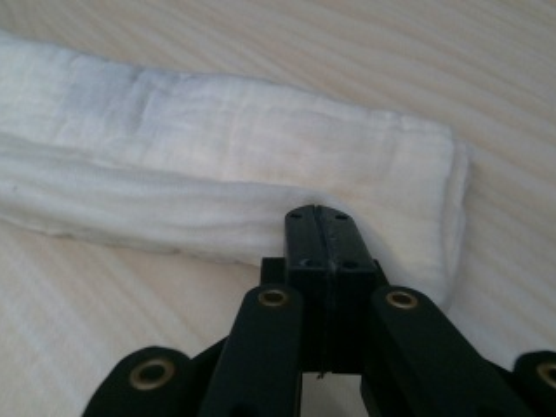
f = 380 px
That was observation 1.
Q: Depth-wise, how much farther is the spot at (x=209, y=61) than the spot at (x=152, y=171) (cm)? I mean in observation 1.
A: ~4.4cm.
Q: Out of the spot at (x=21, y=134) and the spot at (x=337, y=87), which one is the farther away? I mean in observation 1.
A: The spot at (x=337, y=87).
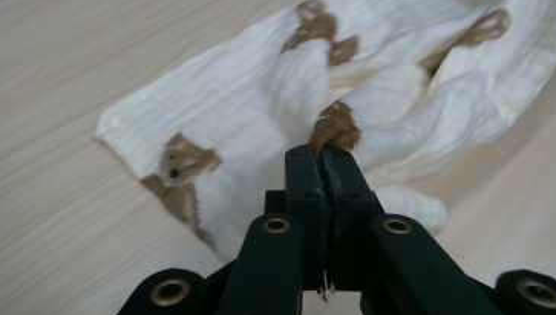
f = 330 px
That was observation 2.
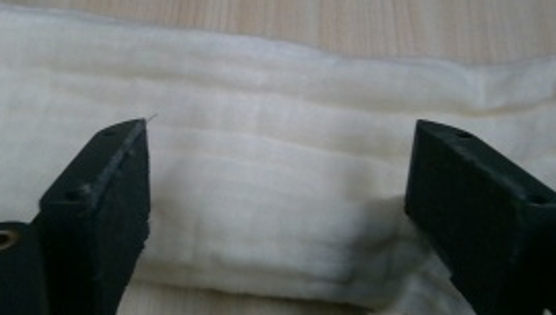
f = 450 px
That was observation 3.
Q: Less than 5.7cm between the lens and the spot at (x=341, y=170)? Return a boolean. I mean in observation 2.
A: False
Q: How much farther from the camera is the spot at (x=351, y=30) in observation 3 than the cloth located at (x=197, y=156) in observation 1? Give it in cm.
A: 3.3cm.
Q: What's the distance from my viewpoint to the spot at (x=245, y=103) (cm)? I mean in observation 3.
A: ~13.2cm.
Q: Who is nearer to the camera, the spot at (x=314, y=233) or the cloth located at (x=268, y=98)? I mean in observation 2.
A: The spot at (x=314, y=233).
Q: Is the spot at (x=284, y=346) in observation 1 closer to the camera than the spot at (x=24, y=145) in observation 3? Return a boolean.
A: True
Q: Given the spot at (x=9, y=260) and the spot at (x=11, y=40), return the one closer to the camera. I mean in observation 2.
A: The spot at (x=9, y=260).
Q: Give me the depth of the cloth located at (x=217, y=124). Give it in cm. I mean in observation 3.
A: ~13.0cm.
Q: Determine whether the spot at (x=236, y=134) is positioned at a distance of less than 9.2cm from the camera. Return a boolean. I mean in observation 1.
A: False
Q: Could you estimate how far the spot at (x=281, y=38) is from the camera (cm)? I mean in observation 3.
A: ~14.5cm.
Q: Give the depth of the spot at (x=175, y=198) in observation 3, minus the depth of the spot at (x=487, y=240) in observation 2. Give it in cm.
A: -4.8cm.
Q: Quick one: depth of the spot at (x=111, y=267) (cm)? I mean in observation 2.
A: ~15.9cm.
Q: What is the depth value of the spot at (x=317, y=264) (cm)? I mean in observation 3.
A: ~11.7cm.
